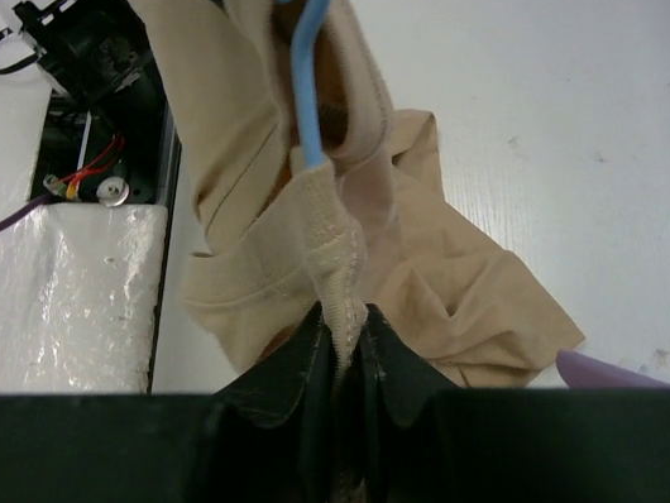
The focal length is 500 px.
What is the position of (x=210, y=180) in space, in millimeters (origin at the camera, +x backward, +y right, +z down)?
(-179, -45, -26)

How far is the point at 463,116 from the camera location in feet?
1.631

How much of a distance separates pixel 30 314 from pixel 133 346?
0.095m

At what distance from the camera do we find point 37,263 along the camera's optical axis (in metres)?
0.444

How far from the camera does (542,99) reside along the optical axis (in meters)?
0.506

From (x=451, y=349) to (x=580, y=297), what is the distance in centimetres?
14.0

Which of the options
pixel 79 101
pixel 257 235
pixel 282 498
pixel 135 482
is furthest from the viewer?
pixel 79 101

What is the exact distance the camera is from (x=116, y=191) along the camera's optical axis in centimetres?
45.8

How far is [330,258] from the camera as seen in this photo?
11.4cm

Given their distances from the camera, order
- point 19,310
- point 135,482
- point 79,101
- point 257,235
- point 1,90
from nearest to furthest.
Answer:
1. point 135,482
2. point 257,235
3. point 79,101
4. point 19,310
5. point 1,90

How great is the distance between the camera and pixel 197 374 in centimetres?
41.8

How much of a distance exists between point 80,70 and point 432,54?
337 millimetres

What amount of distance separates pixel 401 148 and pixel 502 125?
11.2 cm

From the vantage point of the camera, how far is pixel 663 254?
1.504ft

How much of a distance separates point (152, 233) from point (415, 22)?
0.351 m

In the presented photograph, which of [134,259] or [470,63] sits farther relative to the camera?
[470,63]

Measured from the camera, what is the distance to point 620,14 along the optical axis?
0.540m

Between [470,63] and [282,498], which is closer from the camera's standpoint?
[282,498]

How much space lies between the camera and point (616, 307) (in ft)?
1.452

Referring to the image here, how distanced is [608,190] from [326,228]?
0.456m

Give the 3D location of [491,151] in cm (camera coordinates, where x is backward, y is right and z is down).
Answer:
(-48.7, 15.4, -9.9)

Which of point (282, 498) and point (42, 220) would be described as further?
point (42, 220)

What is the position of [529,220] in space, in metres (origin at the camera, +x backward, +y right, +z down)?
(-0.466, 0.183, -0.029)
